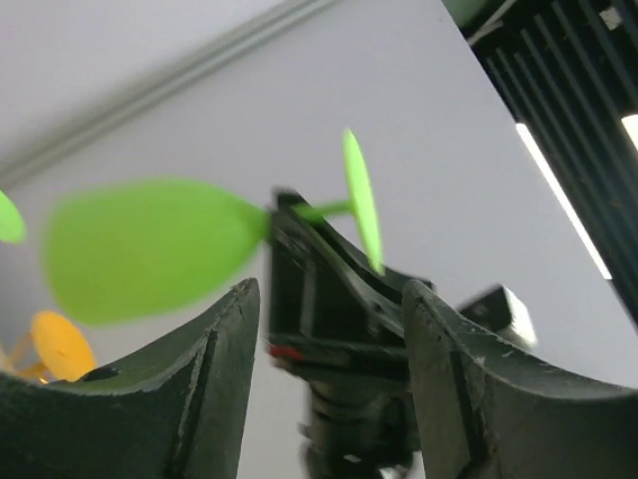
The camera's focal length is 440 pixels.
Query: Need depth of the spot at pixel (522, 66) from the camera. I need it in meters. Format: JSON
Result: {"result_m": 2.197}
Query: With the spot at pixel (120, 466) as zero, what's the depth of the spot at pixel (252, 244), in meters? Format: JSON
Result: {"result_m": 0.170}
Query: Please tell me the depth of the spot at pixel (95, 126) as seen from the camera. I need it in meters. Format: JSON
Result: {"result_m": 0.742}
Query: How much is the distance from the spot at pixel (87, 294) to the spot at pixel (434, 109), in meters? Format: JSON
Result: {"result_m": 0.650}
Query: how far away is the spot at pixel (87, 294) from the camera in this shot
I need it in meters. Format: JSON
Result: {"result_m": 0.246}
